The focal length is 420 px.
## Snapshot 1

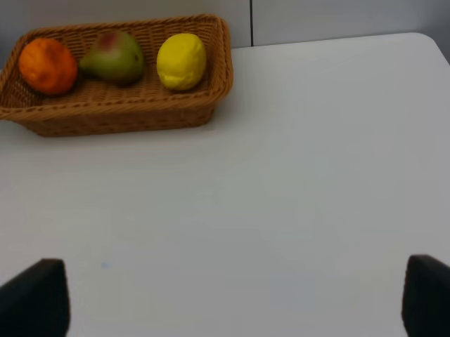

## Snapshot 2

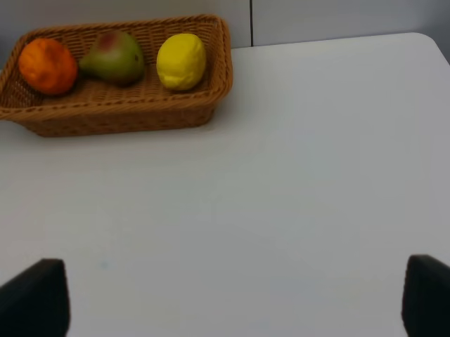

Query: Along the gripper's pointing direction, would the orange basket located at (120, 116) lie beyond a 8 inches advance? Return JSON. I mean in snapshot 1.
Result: {"estimate": true}
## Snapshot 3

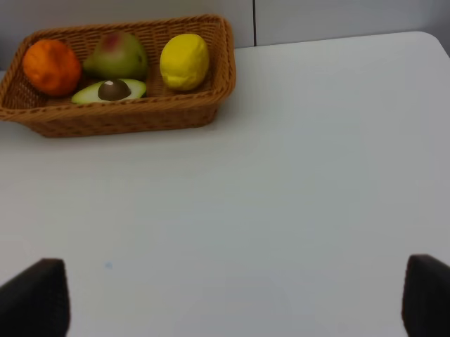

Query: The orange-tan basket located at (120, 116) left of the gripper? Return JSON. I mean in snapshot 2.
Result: {"estimate": true}
